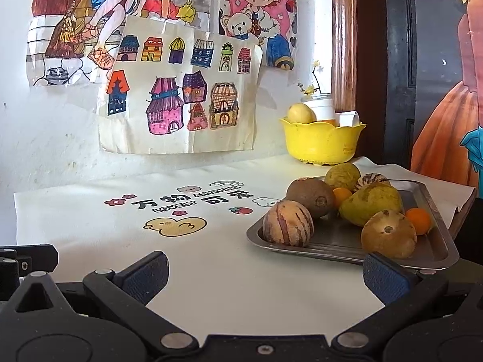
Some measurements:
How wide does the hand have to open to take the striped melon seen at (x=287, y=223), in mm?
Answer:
47 mm
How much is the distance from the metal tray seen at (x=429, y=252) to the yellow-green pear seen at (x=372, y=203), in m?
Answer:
0.083 m
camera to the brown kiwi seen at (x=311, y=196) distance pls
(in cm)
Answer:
34.6 cm
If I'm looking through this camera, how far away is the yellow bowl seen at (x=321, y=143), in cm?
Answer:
65.4 cm
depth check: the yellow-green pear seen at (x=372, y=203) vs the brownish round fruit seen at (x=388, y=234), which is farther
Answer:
the yellow-green pear
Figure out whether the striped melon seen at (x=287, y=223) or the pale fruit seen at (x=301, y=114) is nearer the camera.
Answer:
the striped melon
